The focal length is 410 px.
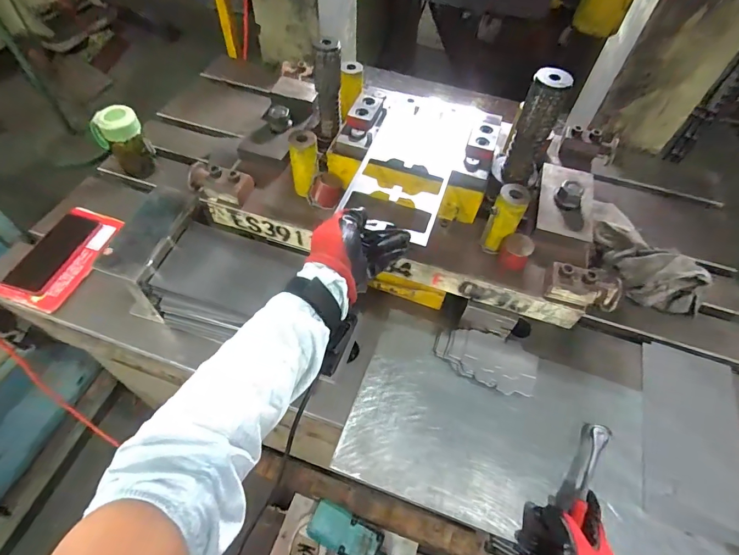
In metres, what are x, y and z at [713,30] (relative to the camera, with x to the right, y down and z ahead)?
(0.634, -0.455, 0.755)

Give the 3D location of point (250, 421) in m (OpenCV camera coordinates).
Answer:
(-0.091, 0.110, 0.312)

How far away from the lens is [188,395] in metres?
0.310

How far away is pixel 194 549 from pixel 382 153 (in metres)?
0.495

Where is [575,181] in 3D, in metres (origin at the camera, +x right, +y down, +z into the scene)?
(0.329, -0.153, 0.652)

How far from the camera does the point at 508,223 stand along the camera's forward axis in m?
0.558

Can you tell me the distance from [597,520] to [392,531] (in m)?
0.848

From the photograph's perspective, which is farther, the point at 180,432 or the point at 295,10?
the point at 295,10

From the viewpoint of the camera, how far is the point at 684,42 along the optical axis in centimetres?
78.1

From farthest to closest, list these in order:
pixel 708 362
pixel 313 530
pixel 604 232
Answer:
pixel 313 530 → pixel 604 232 → pixel 708 362

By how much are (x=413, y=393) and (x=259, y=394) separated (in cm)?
34.1

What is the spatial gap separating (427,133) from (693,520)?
2.075ft

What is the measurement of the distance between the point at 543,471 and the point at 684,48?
0.832 metres

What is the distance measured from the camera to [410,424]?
587 mm

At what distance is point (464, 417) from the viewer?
0.591 metres

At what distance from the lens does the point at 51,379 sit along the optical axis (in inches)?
51.00

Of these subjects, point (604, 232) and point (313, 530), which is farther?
point (313, 530)

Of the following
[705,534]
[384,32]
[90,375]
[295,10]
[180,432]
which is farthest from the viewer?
[384,32]

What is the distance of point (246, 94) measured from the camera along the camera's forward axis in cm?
109.0

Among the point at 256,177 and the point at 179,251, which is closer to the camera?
the point at 179,251

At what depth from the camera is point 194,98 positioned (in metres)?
1.027

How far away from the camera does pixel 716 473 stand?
56.1 centimetres

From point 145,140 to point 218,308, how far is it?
1.493 ft
